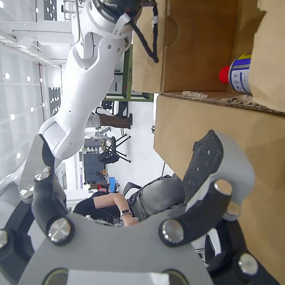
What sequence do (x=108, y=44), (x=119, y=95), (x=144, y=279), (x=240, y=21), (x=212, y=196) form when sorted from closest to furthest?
(x=144, y=279)
(x=212, y=196)
(x=108, y=44)
(x=240, y=21)
(x=119, y=95)

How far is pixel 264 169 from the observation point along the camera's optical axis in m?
0.127

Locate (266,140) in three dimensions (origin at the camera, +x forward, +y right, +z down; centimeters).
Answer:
(12.3, 9.5, -0.1)

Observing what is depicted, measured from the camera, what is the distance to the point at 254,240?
139mm

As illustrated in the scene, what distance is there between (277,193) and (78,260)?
0.140 meters

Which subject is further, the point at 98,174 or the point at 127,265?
the point at 98,174

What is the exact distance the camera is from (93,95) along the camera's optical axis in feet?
0.852

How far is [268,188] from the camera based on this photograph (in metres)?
0.125

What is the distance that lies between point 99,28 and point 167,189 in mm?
893

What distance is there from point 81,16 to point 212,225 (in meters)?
0.277

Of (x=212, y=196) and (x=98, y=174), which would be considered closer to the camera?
(x=212, y=196)

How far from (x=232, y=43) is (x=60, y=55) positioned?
706.3 cm

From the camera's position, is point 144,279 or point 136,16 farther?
point 136,16

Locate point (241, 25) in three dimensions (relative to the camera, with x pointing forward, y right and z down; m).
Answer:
(0.275, 0.192, -0.222)

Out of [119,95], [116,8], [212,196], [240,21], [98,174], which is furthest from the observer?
[98,174]

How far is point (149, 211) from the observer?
0.989 metres

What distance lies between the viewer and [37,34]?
4.240 meters

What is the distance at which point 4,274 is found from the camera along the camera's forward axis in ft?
0.169

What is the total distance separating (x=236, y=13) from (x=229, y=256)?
0.401 metres

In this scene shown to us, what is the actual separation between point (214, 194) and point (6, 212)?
43.2 centimetres

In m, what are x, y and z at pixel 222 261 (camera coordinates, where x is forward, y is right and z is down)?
(0.072, 0.036, 0.054)

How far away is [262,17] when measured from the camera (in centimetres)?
23.7

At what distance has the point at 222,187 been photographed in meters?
0.075
